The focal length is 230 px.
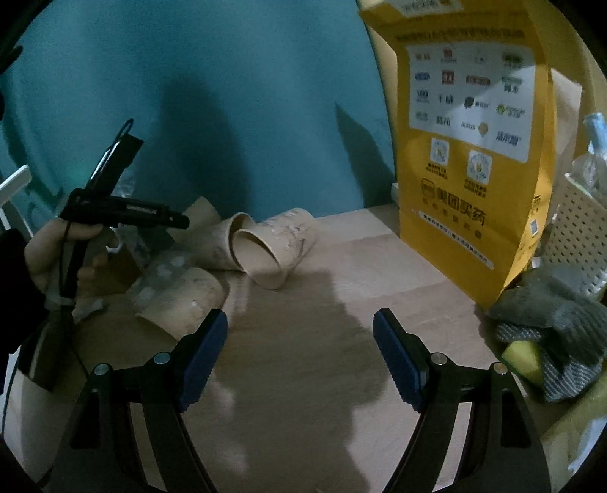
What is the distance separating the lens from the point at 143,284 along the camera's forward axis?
217 millimetres

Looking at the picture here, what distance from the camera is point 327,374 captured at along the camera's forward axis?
6.61 inches

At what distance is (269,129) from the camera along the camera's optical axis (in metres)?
0.28

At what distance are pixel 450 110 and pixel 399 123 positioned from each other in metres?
0.07

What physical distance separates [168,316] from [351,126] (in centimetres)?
31.6

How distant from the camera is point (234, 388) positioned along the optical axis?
17.0 cm

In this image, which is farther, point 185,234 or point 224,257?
point 185,234

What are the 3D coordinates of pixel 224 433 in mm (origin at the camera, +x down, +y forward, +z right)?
(148, 136, -61)

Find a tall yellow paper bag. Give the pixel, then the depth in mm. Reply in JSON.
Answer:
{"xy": [470, 133], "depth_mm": 121}

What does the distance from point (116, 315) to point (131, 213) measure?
6.82 inches

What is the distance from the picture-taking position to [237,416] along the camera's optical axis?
0.487 feet

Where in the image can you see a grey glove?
[550,326]

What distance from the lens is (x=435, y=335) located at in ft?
0.55

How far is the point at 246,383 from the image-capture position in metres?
0.17

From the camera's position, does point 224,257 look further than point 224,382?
Yes

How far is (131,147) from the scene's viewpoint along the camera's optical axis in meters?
0.20

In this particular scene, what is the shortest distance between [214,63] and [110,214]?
8.83 inches

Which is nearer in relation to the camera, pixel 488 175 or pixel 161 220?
pixel 488 175

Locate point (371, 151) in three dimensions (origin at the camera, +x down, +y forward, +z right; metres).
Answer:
(-0.143, 0.316, 0.105)

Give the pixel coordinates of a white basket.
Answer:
[577,235]
